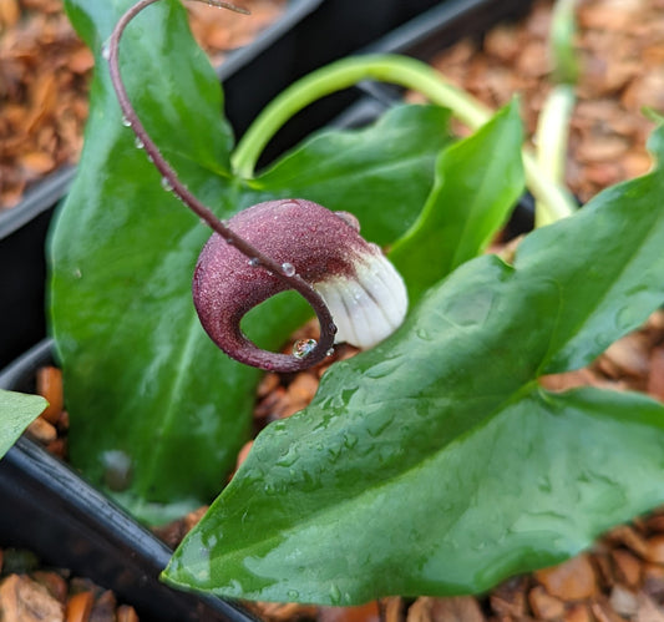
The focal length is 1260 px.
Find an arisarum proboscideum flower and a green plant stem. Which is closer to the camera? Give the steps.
Arisarum proboscideum flower: pixel (305, 257), depth ≈ 16.5 cm
Green plant stem: pixel (391, 75), depth ≈ 23.7 cm
Comparison: 16.5 < 23.7
Closer to the camera: arisarum proboscideum flower
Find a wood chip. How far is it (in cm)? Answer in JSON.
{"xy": [569, 578], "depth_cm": 18.9}
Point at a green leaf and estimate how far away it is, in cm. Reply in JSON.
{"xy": [158, 251], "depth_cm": 19.3}
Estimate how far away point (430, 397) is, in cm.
16.5
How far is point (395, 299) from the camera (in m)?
0.177
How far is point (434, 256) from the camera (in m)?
0.192
